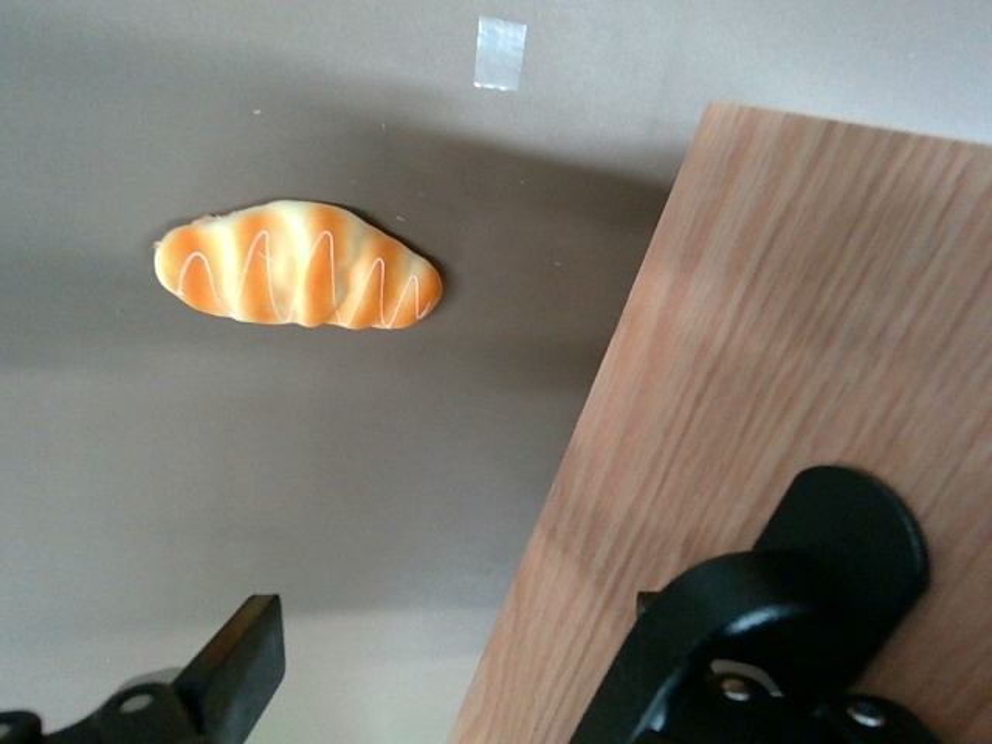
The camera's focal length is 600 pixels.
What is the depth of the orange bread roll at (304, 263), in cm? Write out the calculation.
True span ≈ 13.1 cm
Edges: (155, 254), (435, 272)
Apparent span = √((435 − 155)² + (272 − 254)²) = 281 px
Distance from the camera = focal length × true span / apparent span = 600 × 13.1 / 281 = 28.0 cm
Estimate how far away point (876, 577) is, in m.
0.110
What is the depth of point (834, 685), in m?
0.116
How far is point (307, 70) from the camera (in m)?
0.275
